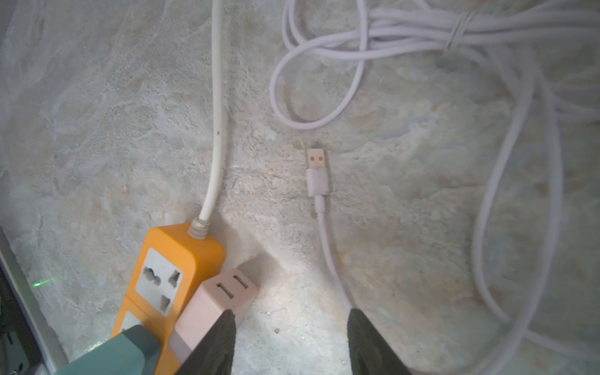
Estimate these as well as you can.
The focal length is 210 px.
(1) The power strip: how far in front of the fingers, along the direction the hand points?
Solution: 5.1 centimeters.
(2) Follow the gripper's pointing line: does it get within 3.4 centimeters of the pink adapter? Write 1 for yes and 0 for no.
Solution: 0
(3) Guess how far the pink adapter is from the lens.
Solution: 12.4 centimeters.
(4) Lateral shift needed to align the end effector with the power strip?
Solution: 7.5 centimeters left.
